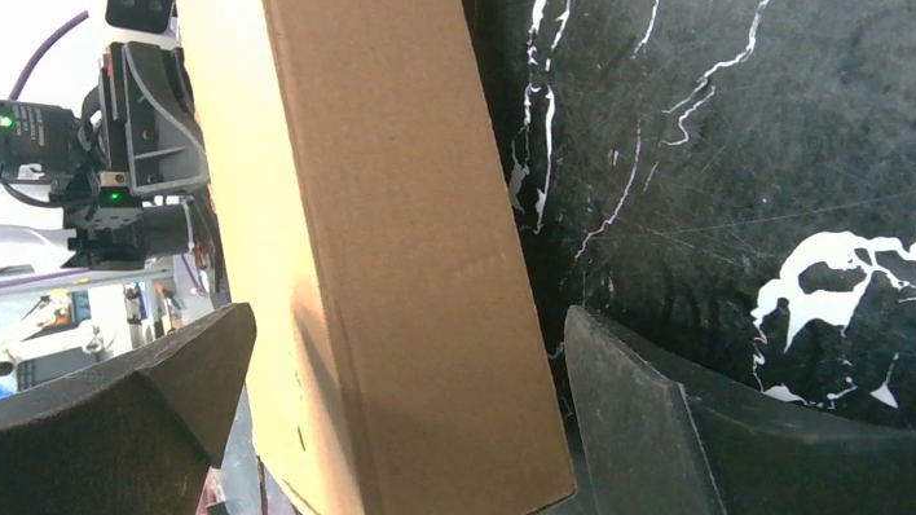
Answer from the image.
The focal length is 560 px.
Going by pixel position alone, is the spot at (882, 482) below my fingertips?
Yes.
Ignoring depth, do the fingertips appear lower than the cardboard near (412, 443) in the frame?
No.
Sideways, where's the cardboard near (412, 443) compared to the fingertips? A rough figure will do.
Right 2 mm.
